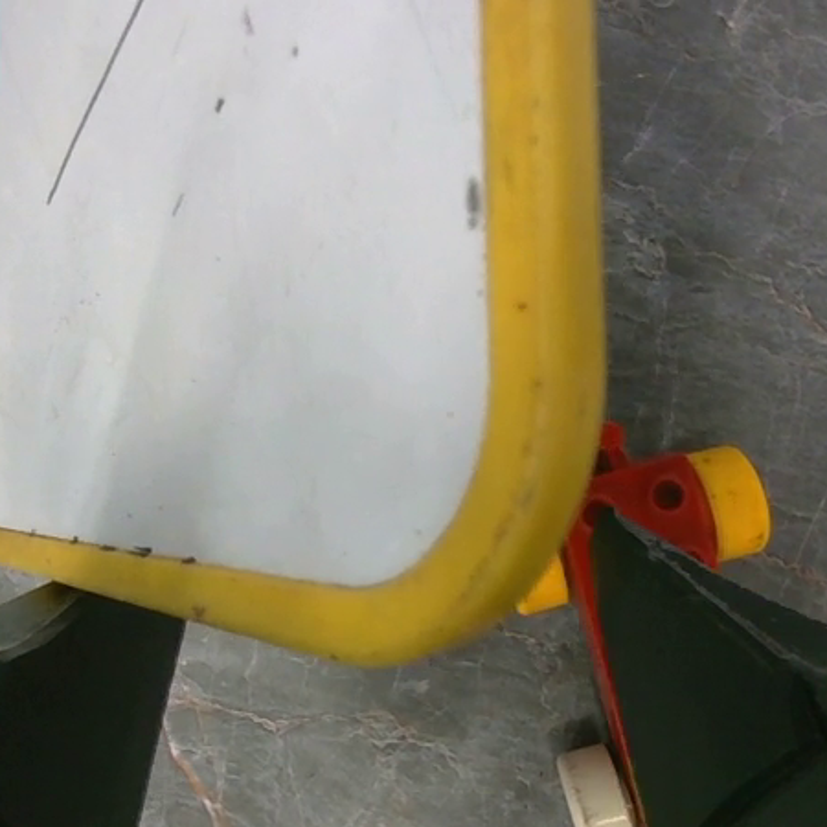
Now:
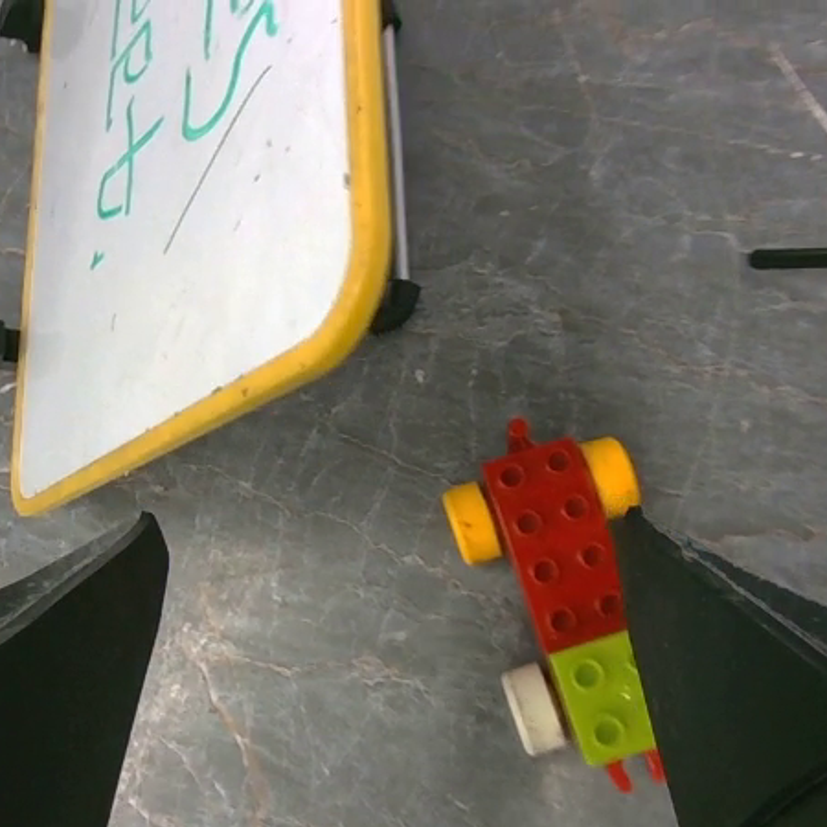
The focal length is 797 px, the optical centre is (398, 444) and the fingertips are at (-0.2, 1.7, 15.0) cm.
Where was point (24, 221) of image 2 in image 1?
out of view
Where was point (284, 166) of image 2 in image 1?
[283, 93]
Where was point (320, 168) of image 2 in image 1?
[391, 137]
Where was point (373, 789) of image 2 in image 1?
out of view
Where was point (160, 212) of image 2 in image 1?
[41, 112]
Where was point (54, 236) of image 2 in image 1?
out of view
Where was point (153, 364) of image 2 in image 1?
[38, 417]
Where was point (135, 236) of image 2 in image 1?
[4, 139]
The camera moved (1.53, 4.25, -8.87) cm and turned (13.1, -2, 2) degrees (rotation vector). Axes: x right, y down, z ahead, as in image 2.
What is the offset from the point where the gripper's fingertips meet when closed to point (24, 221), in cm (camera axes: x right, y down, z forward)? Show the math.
In image 1: out of view, so can't triangulate
Depth ≈ 33.1 cm
Right of the camera ≈ -15.7 cm
Down from the camera ≈ -9.3 cm
From the fingertips = (right, down, depth) − fingertips = (-15.7, -9.3, 33.1) − (-0.2, 1.7, 15.0) = (-15.5, -11.0, 18.1) cm
Between the fingers? no
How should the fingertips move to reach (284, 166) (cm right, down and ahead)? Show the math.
In image 1: (283, 93)
Lens distortion: small
Corrected for the turn = (283, 93) rotated by (-13.1, 2, -2) degrees = (310, 298)
Shift in y = 298 − 166 = 132 px
Pixels from centre = 298 − 444 = -146 px
Depth = (focal length × move down − pixels from centre × move ahead) / shift = (797 × 4.25 − (-146) × (-8.87)) / 132 = (3387.25 − 1295.02) / 132 = 2092.23 / 132 = 15.9 cm
Right of the camera = (x − centre x) × depth / focal length = (284 − 398) × 15.9 / 797 = -2.3 cm
Down from the camera = (y − centre y) × depth / focal length = (166 − 444) × 15.9 / 797 = -5.5 cm
From the fingertips = (right, down, depth) − fingertips = (-2.3, -5.5, 15.9) − (-0.2, 1.7, 15.0) = (-2.1, -7.2, 0.9) cm
Between the fingers? no
